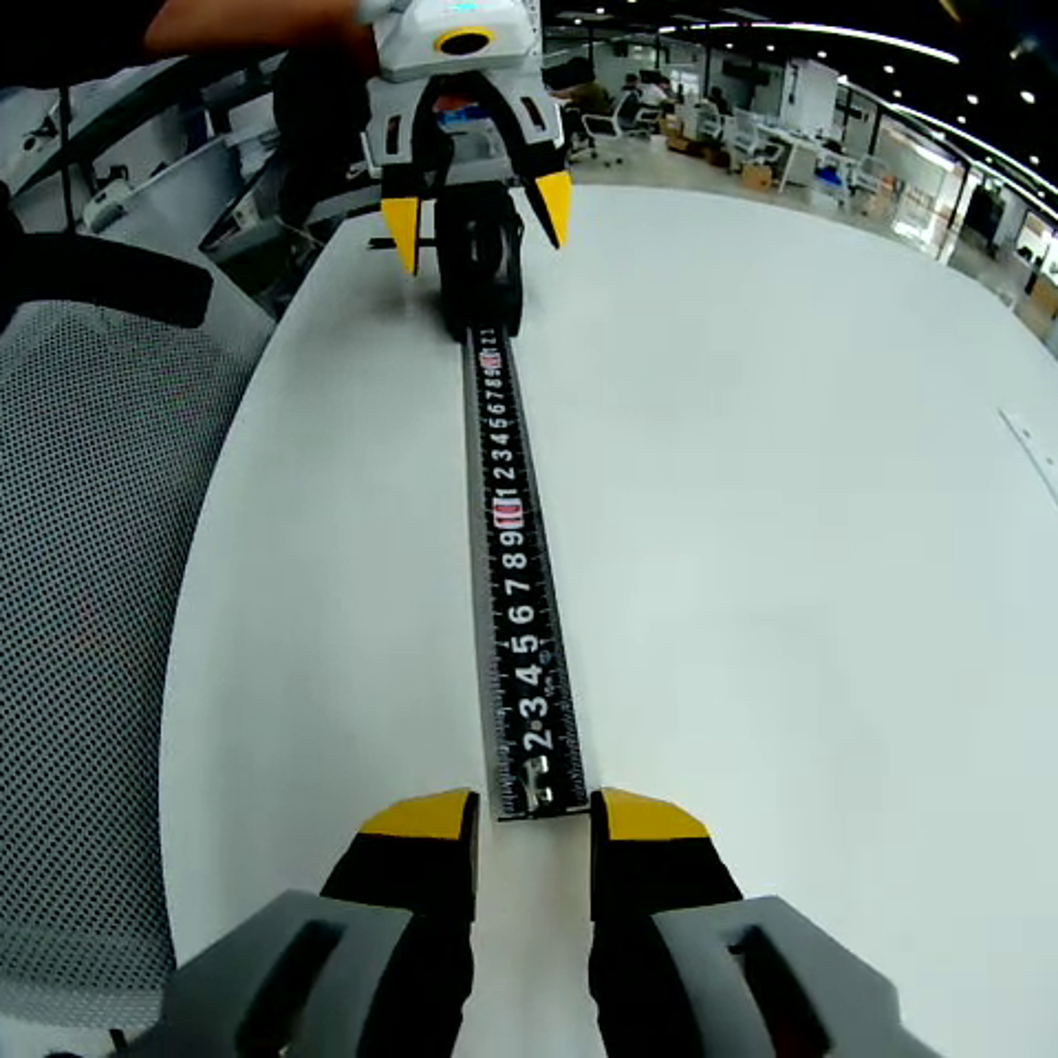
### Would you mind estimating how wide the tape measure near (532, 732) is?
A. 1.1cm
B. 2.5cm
B. 2.5cm

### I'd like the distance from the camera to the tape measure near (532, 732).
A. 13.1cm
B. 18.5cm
A. 13.1cm

